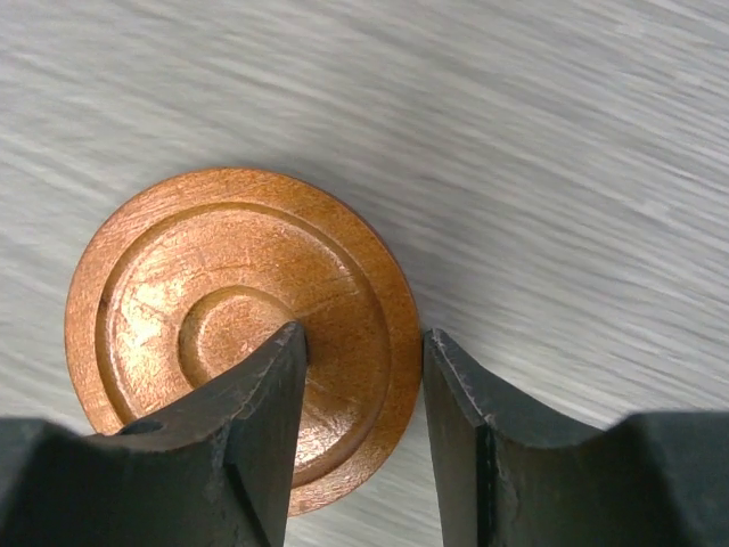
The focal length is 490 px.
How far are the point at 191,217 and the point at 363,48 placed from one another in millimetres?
68

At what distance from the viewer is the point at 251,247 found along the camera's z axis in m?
0.141

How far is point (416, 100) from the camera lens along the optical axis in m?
0.139

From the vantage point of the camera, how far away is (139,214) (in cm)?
14.1

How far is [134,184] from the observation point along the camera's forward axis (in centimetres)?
15.1

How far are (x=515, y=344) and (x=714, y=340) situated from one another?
0.190ft

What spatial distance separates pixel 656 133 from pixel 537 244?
0.044 m

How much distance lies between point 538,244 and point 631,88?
49 millimetres

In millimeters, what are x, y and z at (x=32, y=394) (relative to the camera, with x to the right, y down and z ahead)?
(-112, 41, 166)

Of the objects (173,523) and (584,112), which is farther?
(584,112)

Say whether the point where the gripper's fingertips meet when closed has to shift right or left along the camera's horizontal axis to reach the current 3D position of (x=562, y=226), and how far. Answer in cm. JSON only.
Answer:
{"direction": "right", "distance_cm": 5.7}

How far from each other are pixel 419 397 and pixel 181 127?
0.355ft

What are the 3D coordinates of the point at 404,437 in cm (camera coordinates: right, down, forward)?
(1.3, 5.2, 15.6)

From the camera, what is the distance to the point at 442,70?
0.137m

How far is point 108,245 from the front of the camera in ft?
0.468

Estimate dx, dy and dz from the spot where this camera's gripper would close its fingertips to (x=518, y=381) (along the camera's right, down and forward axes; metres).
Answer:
(0.048, 0.013, 0.000)

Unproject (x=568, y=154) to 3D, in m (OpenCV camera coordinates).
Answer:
(0.058, -0.034, 0.138)

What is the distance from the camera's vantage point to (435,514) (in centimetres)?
16.0

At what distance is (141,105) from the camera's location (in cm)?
14.7

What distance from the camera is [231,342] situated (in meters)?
0.149

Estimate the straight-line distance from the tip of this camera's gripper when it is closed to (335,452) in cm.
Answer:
3.6

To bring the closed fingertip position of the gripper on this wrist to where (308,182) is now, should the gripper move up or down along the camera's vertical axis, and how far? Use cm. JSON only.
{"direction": "up", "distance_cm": 4.5}

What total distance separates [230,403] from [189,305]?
65 mm

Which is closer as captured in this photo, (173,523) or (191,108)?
(173,523)
